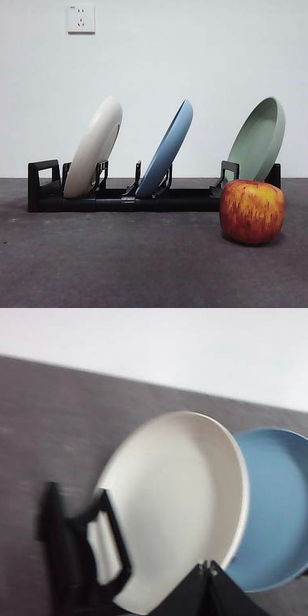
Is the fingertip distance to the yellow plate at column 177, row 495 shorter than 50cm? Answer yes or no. Yes.
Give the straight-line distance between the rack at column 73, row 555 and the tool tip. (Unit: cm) 22.4
